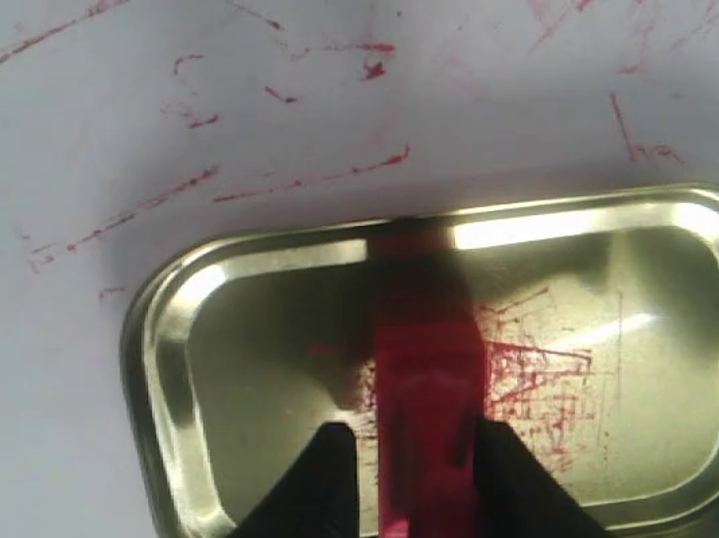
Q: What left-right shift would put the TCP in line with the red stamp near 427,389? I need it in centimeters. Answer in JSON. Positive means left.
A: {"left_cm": -0.2}
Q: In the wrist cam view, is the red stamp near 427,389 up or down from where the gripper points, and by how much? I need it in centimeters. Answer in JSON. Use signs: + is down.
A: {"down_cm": -1.4}
